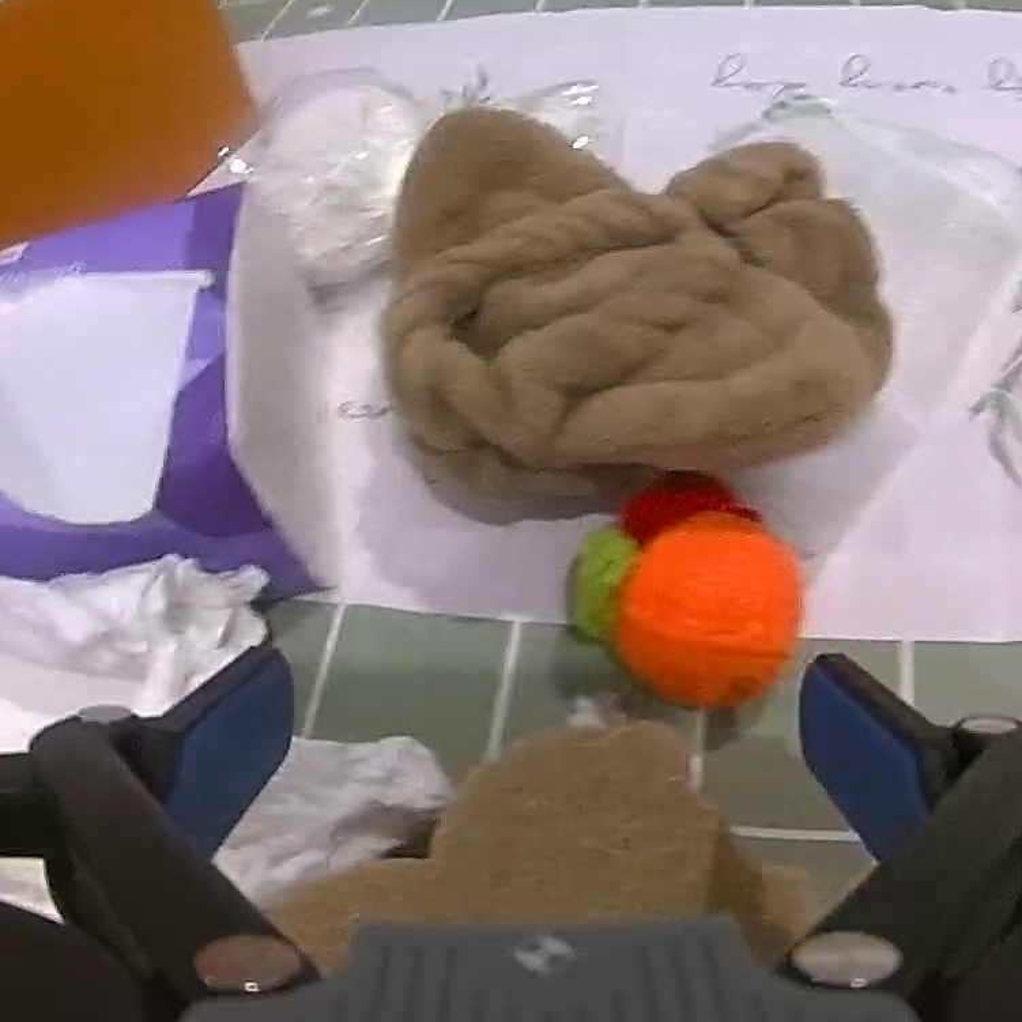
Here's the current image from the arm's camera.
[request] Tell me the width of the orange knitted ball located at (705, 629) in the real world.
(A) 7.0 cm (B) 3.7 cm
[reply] B
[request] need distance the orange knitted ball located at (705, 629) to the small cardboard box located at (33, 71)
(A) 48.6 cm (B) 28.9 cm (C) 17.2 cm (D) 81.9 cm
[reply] B
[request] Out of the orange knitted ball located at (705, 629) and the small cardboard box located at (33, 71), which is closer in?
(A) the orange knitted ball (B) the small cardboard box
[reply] A
